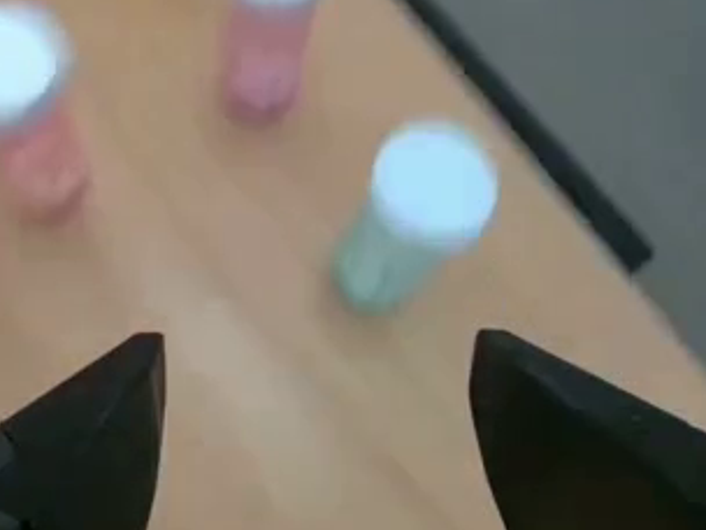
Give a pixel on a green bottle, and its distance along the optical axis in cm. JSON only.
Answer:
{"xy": [412, 215], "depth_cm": 15.8}

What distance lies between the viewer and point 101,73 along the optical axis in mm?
219

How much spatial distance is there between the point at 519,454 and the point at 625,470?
22 millimetres

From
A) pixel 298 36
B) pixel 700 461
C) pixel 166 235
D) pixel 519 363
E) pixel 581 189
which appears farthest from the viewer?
pixel 581 189

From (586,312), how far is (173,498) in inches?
4.97

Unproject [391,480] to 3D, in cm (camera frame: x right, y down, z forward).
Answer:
(0.9, 5.6, 20.0)

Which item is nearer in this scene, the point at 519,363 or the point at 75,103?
the point at 519,363

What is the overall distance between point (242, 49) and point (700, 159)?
140.5 cm

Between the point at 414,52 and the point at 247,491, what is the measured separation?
0.467 feet

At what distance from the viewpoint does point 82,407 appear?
0.077 meters

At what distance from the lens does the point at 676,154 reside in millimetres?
1432

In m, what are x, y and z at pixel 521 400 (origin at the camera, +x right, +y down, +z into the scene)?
(0.019, 0.016, 0.093)

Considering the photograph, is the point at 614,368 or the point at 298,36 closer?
the point at 298,36

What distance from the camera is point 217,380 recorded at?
0.198m

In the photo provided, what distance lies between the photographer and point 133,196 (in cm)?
20.9

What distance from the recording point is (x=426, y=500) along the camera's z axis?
0.658 ft

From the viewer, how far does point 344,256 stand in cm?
20.4

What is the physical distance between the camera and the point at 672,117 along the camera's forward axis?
1.461m
